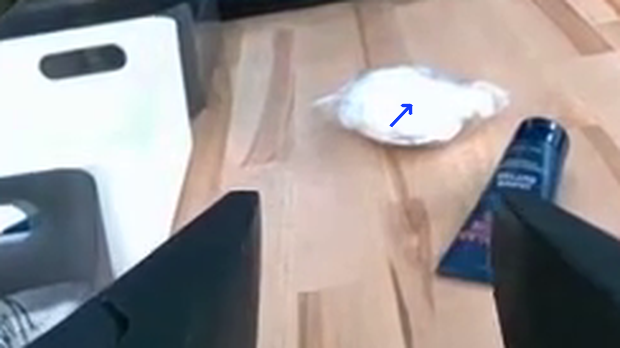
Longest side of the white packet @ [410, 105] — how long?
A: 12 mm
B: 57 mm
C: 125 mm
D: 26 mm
C: 125 mm
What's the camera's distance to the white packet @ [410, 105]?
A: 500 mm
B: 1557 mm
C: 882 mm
A: 500 mm
